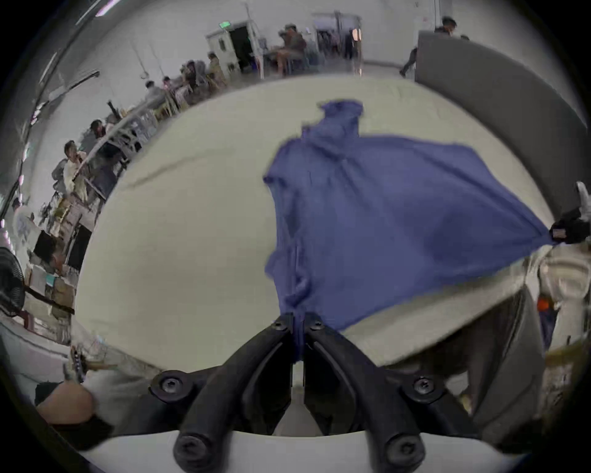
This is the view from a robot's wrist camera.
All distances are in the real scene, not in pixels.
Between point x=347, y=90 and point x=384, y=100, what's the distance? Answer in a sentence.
It comes to 0.19 metres.
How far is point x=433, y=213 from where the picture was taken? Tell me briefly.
0.24 metres.
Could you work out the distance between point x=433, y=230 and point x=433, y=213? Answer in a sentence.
The distance is about 0.04 metres.
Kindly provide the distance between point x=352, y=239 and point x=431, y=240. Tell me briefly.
About 0.14 metres apart.
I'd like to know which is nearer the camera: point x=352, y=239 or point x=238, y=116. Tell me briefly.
Point x=352, y=239, by the look of it.
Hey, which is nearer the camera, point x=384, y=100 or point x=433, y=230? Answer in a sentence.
Pretty sure it's point x=433, y=230.
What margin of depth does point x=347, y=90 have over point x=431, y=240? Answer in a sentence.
I'd say 0.38 metres.
